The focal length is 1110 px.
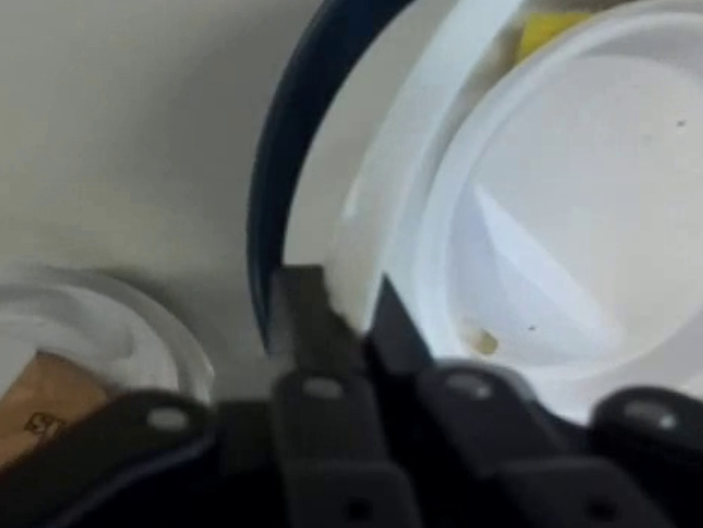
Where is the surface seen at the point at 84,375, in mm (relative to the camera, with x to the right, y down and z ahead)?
(-74, 31, 301)

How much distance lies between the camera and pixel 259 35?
0.285 m

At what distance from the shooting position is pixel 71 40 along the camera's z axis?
0.276 m

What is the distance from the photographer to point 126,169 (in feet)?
0.962

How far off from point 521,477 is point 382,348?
0.038 m

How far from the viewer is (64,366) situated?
0.979ft

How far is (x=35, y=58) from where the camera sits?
276 mm

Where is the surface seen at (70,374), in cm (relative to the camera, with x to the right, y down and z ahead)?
(-7.7, 3.1, 30.0)

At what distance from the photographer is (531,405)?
132 millimetres

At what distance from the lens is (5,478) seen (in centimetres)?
10.7

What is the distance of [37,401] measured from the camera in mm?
300

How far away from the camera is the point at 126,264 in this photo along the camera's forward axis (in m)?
0.305

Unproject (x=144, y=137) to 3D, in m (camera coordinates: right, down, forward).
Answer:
(-0.055, -0.034, 0.291)

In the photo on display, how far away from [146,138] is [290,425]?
18.3cm
